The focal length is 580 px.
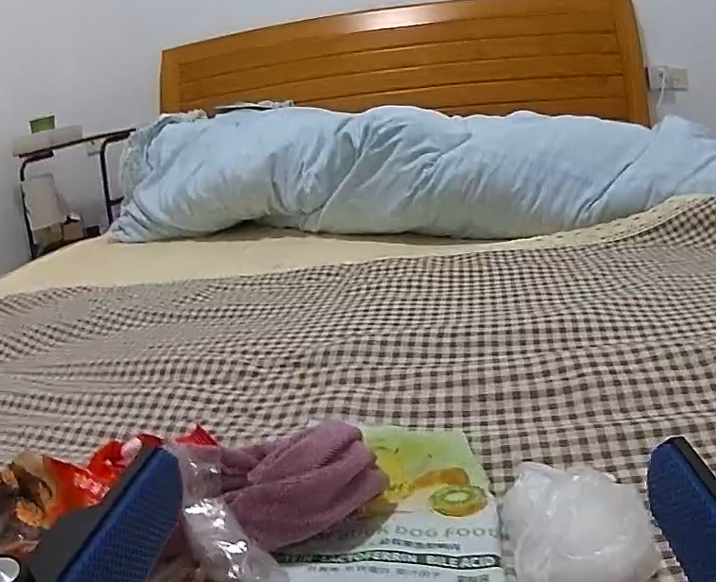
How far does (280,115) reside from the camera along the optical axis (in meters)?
1.305

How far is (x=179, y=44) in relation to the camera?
6.807 feet

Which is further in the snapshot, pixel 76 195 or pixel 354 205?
pixel 76 195

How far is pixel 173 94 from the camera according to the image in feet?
6.824

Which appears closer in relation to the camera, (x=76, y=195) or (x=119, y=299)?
(x=119, y=299)

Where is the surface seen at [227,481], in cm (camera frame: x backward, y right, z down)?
(-27.9, -6.7, 9.6)

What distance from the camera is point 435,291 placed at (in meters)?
0.697

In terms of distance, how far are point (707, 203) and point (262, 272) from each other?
0.694 metres

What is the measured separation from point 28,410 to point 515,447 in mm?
446

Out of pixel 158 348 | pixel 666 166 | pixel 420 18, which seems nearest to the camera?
pixel 158 348

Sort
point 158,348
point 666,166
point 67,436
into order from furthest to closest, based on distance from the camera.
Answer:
point 666,166
point 158,348
point 67,436

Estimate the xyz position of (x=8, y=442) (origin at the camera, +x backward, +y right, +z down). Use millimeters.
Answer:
(-432, -308, 132)

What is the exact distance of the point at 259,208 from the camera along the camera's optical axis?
1.218 m

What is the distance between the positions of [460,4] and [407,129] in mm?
1166

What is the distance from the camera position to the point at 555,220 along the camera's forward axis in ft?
2.856

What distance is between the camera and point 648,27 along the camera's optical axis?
5.848ft

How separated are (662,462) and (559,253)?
712mm

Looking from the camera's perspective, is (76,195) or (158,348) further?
(76,195)

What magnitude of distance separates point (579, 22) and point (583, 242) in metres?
1.378

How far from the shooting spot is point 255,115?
1.348 meters

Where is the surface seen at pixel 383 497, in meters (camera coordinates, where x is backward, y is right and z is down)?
(-0.318, 0.013, 0.118)

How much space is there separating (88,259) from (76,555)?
1.332 m

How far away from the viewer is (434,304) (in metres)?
0.646
